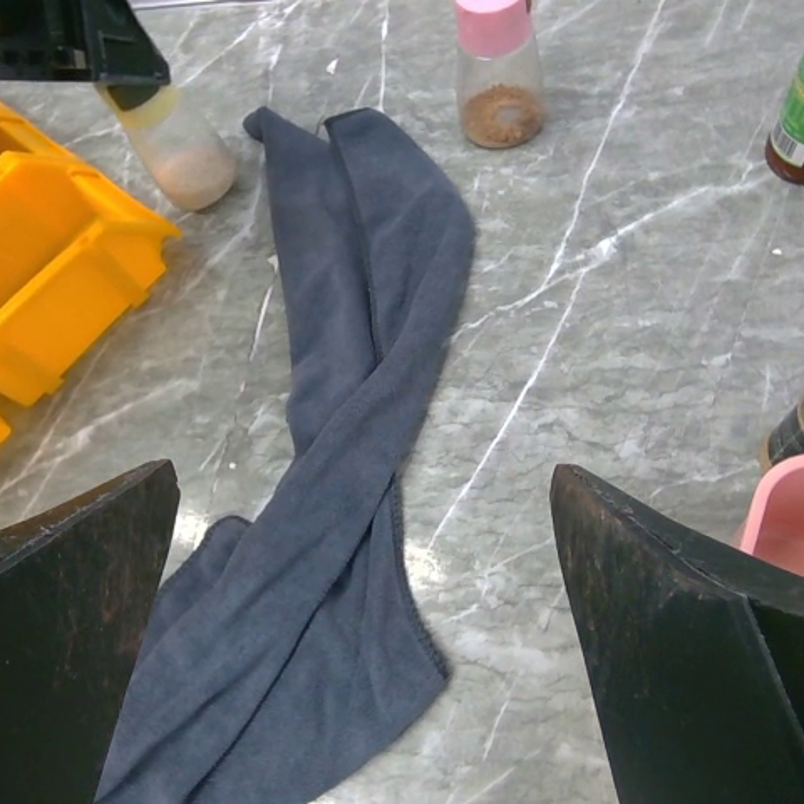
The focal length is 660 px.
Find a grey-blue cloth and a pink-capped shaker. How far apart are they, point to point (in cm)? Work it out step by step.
Grey-blue cloth: pixel (290, 660), depth ≈ 36.1 cm
Pink-capped shaker: pixel (498, 76), depth ≈ 43.4 cm
Offset across the image ≈ 38.0 cm
Depth offset = 43.4 - 36.1 = 7.3 cm
Distance = √(offset across the image² + depth offset²) = √(38.0² + 7.3²) = 38.7 cm
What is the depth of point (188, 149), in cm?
48.0
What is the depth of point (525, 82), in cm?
44.3
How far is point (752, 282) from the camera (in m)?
0.40
